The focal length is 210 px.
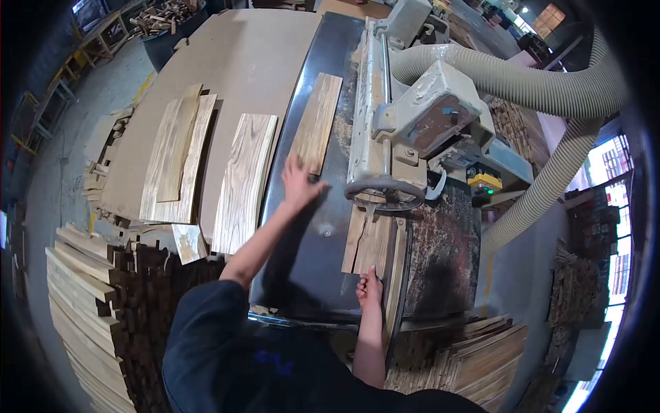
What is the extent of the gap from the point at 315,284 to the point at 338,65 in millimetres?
903

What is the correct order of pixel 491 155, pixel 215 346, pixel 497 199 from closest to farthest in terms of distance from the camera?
pixel 215 346 → pixel 491 155 → pixel 497 199

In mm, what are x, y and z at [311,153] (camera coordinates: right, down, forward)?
(-46, -175, 678)

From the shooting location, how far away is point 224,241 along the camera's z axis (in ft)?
1.935

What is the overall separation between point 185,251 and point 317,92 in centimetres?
74.3

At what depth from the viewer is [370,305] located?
52.9 cm

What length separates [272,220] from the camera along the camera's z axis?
0.496 m

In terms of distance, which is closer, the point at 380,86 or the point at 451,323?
the point at 380,86

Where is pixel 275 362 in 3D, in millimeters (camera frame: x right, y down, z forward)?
(-69, 212, 224)

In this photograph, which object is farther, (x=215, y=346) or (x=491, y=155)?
(x=491, y=155)

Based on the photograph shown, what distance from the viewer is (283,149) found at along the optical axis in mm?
679

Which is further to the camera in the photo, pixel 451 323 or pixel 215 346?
pixel 451 323

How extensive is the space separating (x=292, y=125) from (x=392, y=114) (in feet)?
1.188

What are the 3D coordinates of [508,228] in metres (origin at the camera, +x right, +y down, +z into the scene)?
(0.803, 0.091, 0.663)

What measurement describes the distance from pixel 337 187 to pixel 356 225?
13.5cm

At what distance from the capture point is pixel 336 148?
2.340 feet

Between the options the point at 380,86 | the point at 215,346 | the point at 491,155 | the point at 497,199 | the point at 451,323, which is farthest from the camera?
the point at 497,199

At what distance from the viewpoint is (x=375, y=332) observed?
46.9cm

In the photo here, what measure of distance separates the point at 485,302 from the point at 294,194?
7.645ft

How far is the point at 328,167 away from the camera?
2.281ft

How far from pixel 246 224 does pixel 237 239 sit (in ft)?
0.176

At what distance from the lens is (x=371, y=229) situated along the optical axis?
654mm

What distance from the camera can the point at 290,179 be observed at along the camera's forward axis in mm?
589
